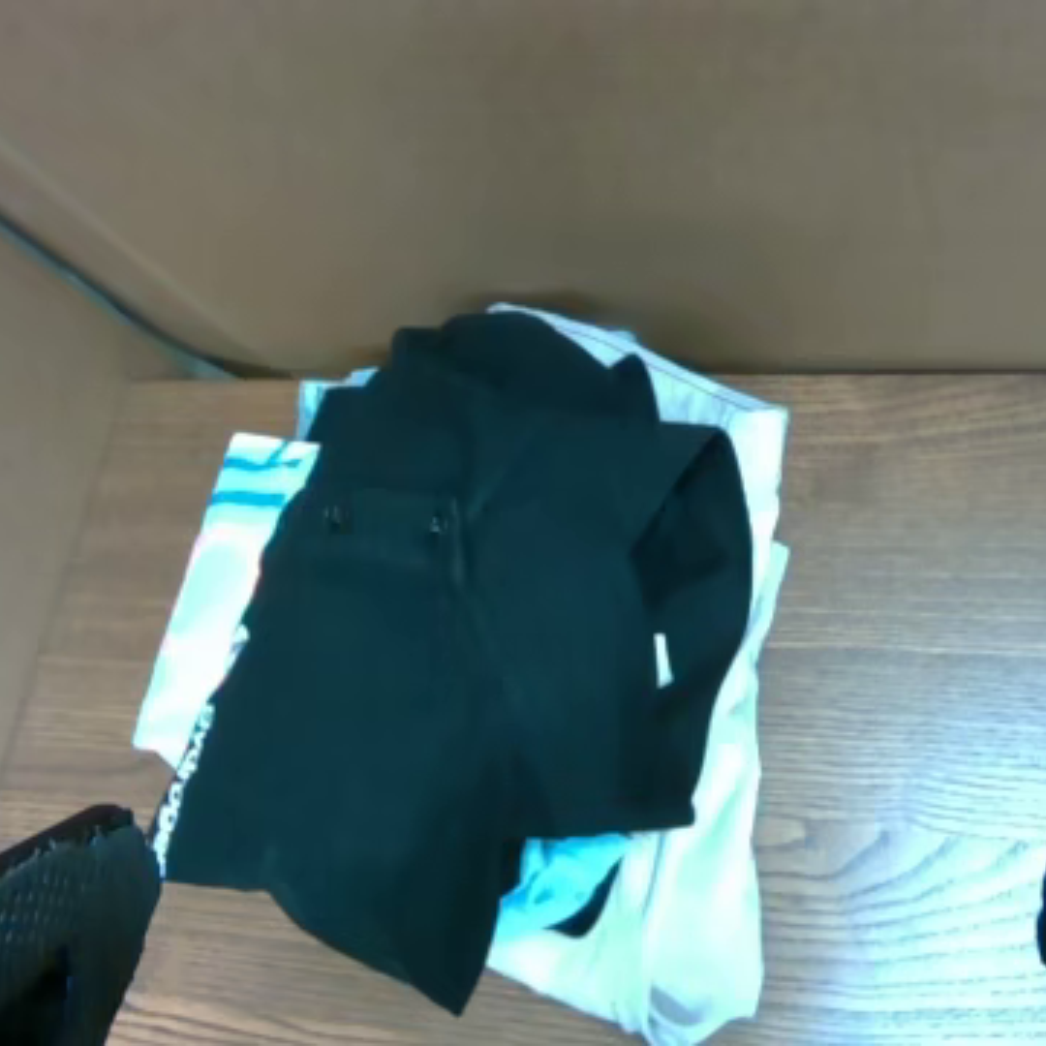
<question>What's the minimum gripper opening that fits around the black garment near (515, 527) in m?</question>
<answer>0.189 m</answer>
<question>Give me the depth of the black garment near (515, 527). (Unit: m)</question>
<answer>Maybe 0.343 m.</answer>
